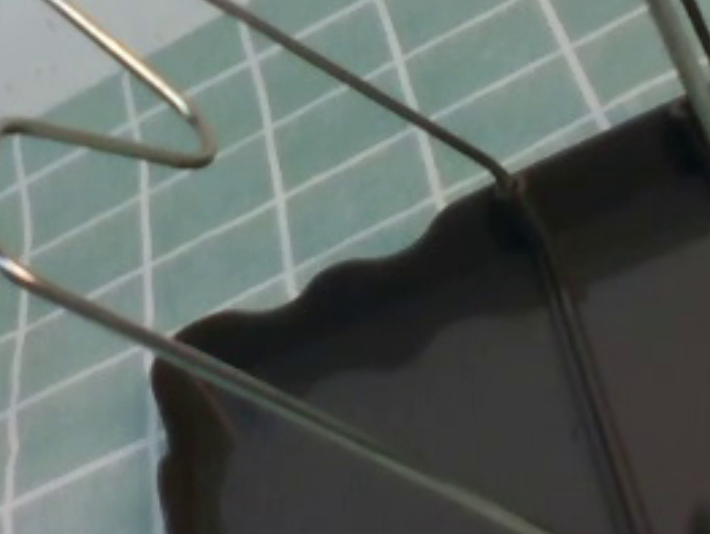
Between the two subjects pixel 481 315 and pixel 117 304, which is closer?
pixel 481 315

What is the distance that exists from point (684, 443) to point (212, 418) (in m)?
0.130

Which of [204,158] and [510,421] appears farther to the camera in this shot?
[204,158]

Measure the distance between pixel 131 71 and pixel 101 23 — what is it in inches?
0.85

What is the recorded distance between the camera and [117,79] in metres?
0.602

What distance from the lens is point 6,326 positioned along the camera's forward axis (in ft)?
1.722

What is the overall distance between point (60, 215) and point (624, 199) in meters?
0.209

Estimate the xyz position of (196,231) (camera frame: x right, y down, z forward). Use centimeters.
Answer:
(-4.9, -1.1, 51.5)

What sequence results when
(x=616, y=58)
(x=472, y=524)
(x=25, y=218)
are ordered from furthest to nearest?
(x=25, y=218) > (x=616, y=58) > (x=472, y=524)

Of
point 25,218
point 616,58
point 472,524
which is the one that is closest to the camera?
point 472,524

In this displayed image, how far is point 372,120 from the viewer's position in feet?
1.684

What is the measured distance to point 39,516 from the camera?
453 mm

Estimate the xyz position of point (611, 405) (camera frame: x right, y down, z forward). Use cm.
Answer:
(5.8, 3.2, 39.4)

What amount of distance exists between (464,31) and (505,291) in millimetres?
120

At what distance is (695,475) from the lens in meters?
0.370

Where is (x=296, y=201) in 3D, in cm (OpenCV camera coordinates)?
(-1.7, -2.0, 50.1)

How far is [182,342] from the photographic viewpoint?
0.457 m

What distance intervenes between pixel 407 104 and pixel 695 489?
0.180 m

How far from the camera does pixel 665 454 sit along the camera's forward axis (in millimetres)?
377

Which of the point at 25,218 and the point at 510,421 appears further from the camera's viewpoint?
the point at 25,218

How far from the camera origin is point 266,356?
1.489 ft

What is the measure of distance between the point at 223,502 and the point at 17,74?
0.240 meters

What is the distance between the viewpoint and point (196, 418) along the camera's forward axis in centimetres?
44.7
